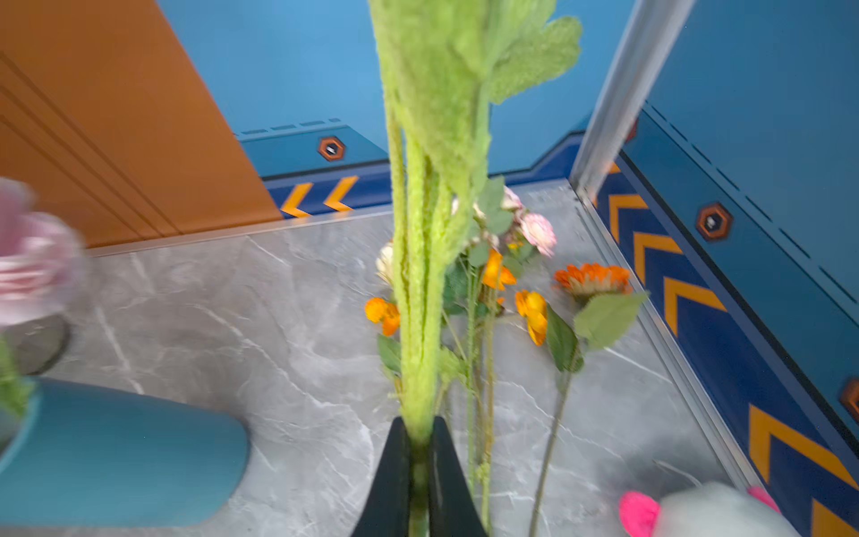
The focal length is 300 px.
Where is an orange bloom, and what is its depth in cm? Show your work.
Location: (496, 280)
Endpoints: (487, 261), (504, 289)
Size in the image = √((504 - 487)² + (289 - 261)²) = 33 px
Real size ≈ 4.3 cm
Distance from the camera = focal length × real size / size in the image = 300 × 4.3 / 33 = 39.1 cm
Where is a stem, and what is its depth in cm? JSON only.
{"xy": [568, 373], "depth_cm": 37.4}
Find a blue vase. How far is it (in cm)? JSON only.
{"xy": [112, 457], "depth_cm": 21.7}
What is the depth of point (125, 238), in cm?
58.4
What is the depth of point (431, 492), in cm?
7.0
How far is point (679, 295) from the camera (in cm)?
42.2
